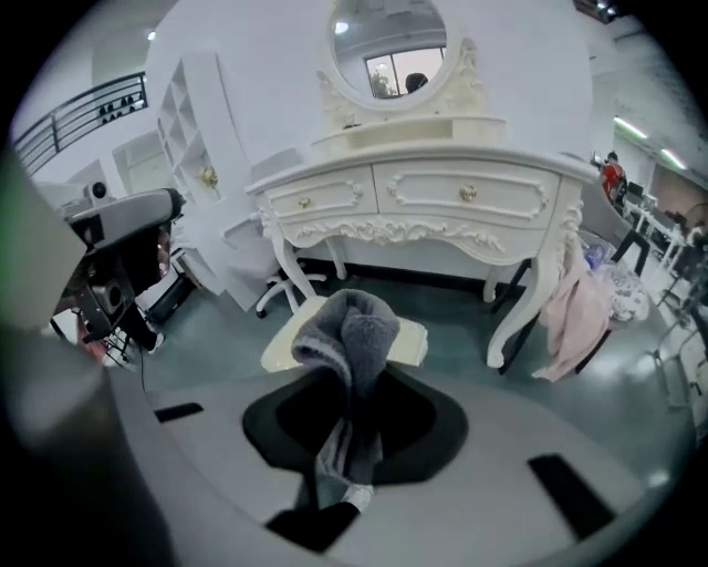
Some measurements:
What is the depth value of the white carved dressing table at (443,195)? (Unit: millimetres) No need to be exact. Return JSON. Answer: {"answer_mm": 301}
How much extra distance from the camera does the surface at (202,277) have compared with the surface at (438,297)? (Unit: millimetres) No need to be exact. Return JSON. Answer: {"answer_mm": 396}
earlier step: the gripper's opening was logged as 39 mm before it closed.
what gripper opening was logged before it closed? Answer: the logged opening was 39 mm.
What's the as-the-crow-flies distance from the white carved dressing table at (443,195) to the surface at (279,198)? (Unit: millimetres) No need to be exact. Return JSON. Answer: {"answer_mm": 455}
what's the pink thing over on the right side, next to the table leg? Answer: it's a piece of soft pink fabric, draped over what looks like a chair.
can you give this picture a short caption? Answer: a wrist camera view of a robot gripper in front of an ornate white vanity in a bright indoor workspace.
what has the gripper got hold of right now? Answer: a grey fuzzy cloth
